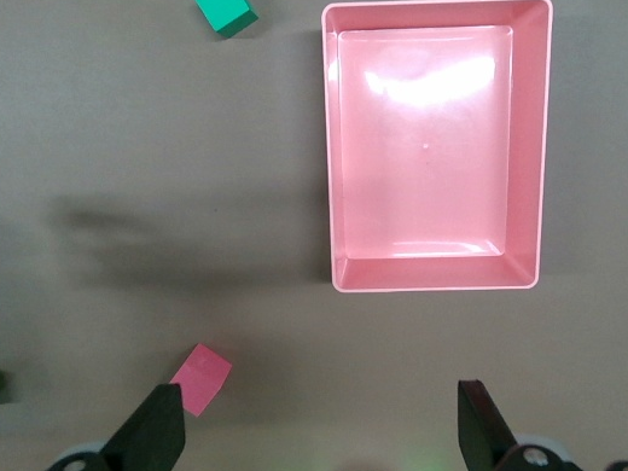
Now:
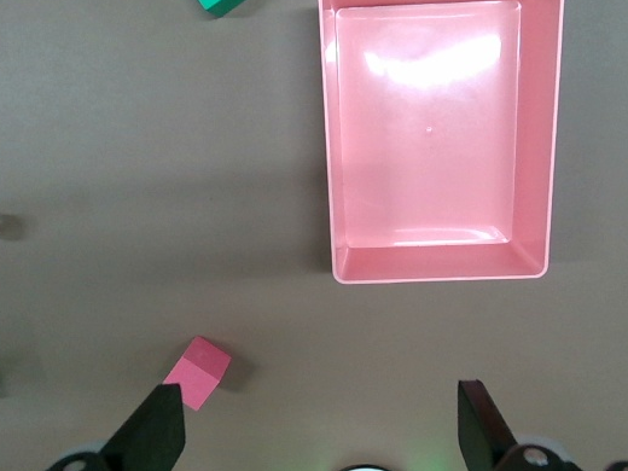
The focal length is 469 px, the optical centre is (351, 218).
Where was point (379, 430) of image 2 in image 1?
[376, 439]
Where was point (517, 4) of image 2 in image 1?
[509, 29]
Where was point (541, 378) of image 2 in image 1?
[534, 388]
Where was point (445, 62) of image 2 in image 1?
[441, 82]
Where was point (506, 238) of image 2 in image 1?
[500, 251]
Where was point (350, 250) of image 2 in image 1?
[349, 261]
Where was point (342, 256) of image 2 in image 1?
[341, 266]
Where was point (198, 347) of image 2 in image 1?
[200, 354]
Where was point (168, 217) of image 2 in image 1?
[174, 228]
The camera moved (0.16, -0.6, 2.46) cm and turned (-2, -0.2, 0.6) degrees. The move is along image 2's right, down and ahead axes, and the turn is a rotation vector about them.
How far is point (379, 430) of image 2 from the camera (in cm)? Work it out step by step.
Match in image 1: (376, 439)
Lens distortion: small
Without the rotation = (376, 439) rotated by (2, 0.2, -0.6) degrees = (379, 419)
Parallax in y = 419 - 430 = -11 px
Pixels from centre = 419 - 218 = 201 px
Depth = (focal length * move down - pixels from centre * move ahead) / parallax = (469 * (-0.6) - 201 * 2.46) / (-11) = (-281.4 - 494.46) / (-11) = -775.86 / (-11) = 70.5 cm
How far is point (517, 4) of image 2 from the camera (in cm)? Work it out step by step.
Match in image 1: (509, 29)
Lens distortion: small
Without the rotation = (509, 29) rotated by (2, 0.2, -0.6) degrees = (511, 8)
Parallax in x = 511 - 517 = -6 px, too small to triangulate
Depth by eye ≈ 53.7 cm
